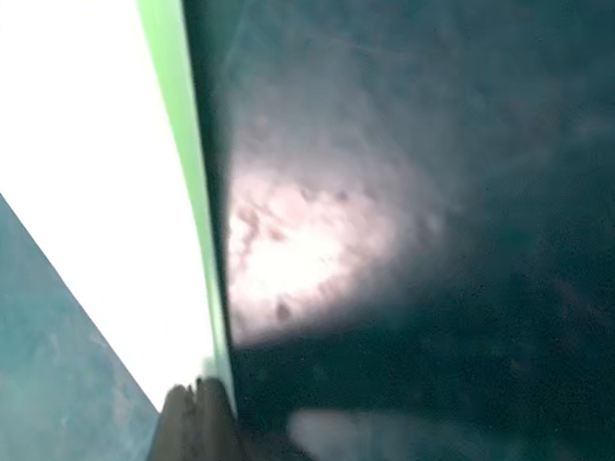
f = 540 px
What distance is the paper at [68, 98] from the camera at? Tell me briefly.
From where the picture was taken, the paper at [68, 98] is about 3.6in away.
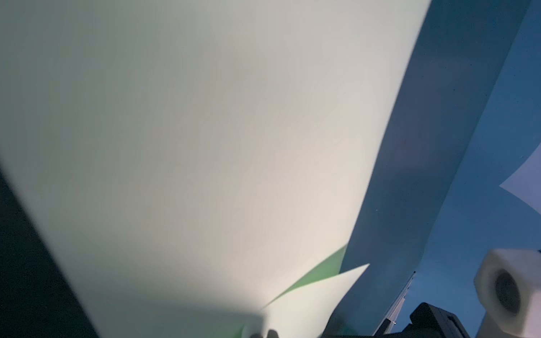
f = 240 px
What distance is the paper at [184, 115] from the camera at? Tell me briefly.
From where the picture was taken, the paper at [184, 115] is about 1.6in away.
